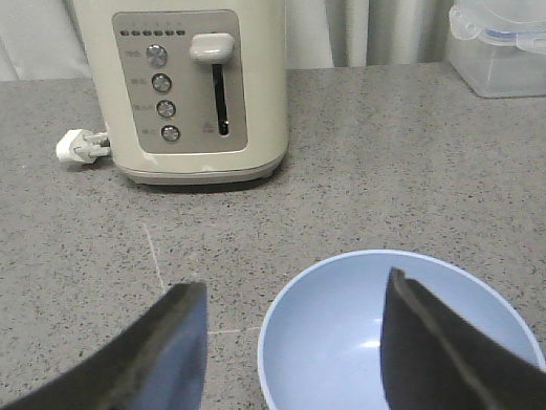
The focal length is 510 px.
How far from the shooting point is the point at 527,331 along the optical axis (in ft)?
0.810

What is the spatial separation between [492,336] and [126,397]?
0.241 meters

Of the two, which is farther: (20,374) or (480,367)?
(20,374)

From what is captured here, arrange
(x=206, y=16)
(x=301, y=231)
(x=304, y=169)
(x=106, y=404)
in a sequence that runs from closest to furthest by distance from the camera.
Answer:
(x=106, y=404) < (x=206, y=16) < (x=301, y=231) < (x=304, y=169)

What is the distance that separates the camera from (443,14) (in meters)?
0.629

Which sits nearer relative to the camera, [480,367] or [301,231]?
[480,367]

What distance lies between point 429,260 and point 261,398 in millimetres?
121

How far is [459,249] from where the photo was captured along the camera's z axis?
0.374 meters

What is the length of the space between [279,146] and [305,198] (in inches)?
1.93

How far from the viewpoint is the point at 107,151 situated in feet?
1.546

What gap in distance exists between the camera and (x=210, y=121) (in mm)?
388

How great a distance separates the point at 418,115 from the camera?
0.534 meters

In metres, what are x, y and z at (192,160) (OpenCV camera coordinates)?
(-0.064, -0.035, 0.410)

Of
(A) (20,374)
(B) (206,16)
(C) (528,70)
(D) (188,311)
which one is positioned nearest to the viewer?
(D) (188,311)

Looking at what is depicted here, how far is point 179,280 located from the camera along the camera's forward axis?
36.2 cm

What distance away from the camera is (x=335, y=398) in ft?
0.915

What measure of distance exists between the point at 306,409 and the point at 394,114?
13.98 inches

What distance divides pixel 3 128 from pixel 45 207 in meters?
0.164

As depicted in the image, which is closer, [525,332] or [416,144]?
[525,332]

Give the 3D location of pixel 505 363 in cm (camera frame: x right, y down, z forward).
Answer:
(3.6, 2.4, 7.9)

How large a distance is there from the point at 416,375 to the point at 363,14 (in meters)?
0.580

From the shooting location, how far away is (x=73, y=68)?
631 mm

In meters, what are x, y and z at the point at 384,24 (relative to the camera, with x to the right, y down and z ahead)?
(0.139, -0.225, 0.635)
